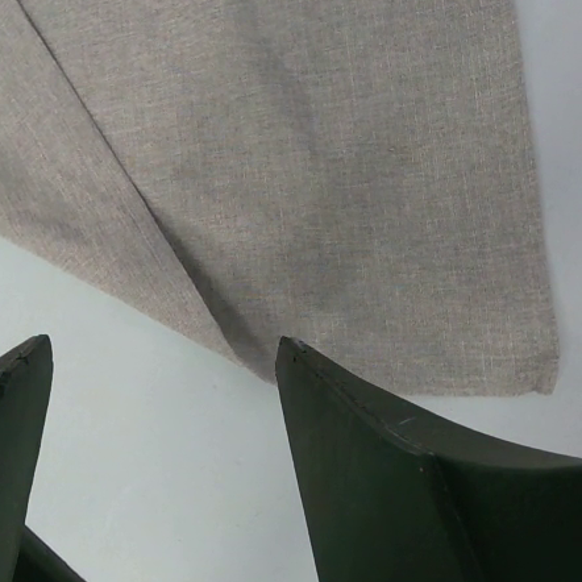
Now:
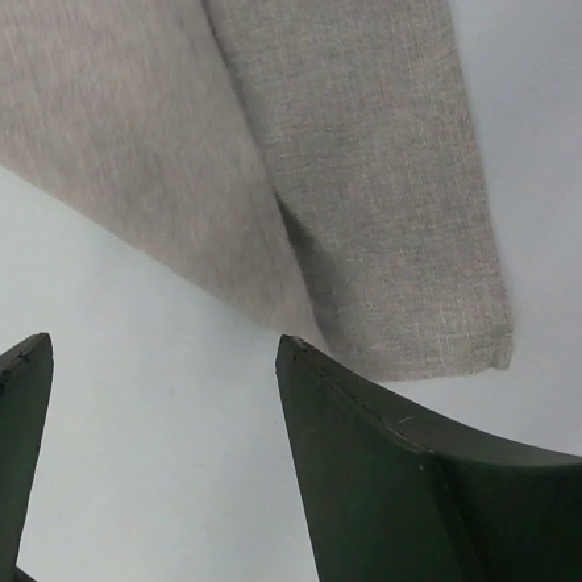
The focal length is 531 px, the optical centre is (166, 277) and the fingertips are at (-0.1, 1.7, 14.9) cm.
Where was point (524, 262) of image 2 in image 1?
[576, 291]
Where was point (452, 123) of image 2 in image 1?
[514, 152]
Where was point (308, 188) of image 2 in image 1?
[368, 203]
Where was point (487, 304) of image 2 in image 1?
[536, 329]
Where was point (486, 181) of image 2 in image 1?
[543, 210]
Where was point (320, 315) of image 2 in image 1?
[367, 325]
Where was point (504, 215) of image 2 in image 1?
[559, 245]
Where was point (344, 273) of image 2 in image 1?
[395, 287]
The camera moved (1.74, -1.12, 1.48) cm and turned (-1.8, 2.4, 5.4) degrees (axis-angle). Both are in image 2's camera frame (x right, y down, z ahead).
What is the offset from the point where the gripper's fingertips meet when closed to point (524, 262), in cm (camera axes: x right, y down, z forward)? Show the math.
In image 1: (576, 291)
Lens distortion: small
Corrected for the turn = (576, 291) rotated by (1.8, -2.4, -5.4) degrees = (541, 238)
Parallax in y = 238 - 262 = -24 px
Pixels from centre = 238 - 277 = -39 px
Depth = (focal length · move down - pixels from centre · move ahead) / parallax = (531 · (-1.12) - (-39) · 1.48) / (-24) = (-594.72 - (-57.72)) / (-24) = -537 / (-24) = 22.4 cm
Right of the camera = (x - centre x) · depth / focal length = (524 - 166) · 22.4 / 531 = 15.1 cm
Down from the camera = (y - centre y) · depth / focal length = (262 - 277) · 22.4 / 531 = -0.6 cm
From the fingertips = (right, down, depth) - fingertips = (15.1, -0.6, 22.4) - (-0.1, 1.7, 14.9) = (15.2, -2.3, 7.5) cm
Between the fingers? no
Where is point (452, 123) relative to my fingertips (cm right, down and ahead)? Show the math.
In image 1: (514, 152)
Lens distortion: small
Corrected for the turn = (514, 152) rotated by (1.8, -2.4, -5.4) degrees = (472, 107)
Parallax in x = 472 - 452 = 20 px
Pixels from centre = 472 - 166 = 306 px
Depth = (focal length · move right - pixels from centre · move ahead) / parallax = (531 · 1.74 - 306 · 1.48) / 20 = (923.94 - 452.88) / 20 = 471.06 / 20 = 23.6 cm
Right of the camera = (x - centre x) · depth / focal length = (452 - 166) · 23.6 / 531 = 12.7 cm
Down from the camera = (y - centre y) · depth / focal length = (123 - 277) · 23.6 / 531 = -6.8 cm
From the fingertips = (right, down, depth) - fingertips = (12.7, -6.8, 23.6) - (-0.1, 1.7, 14.9) = (12.8, -8.5, 8.7) cm
Between the fingers? no
